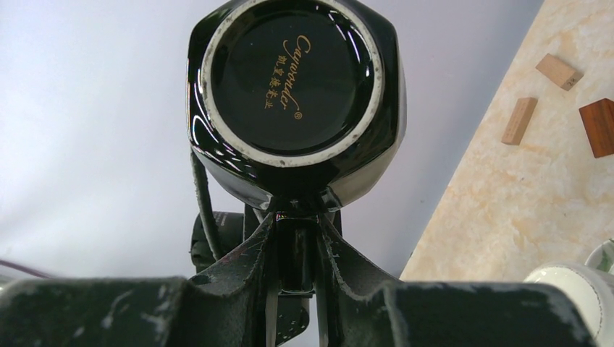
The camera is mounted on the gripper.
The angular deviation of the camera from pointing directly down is 81 degrees.
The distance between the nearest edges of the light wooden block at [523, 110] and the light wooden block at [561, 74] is 34 millimetres.
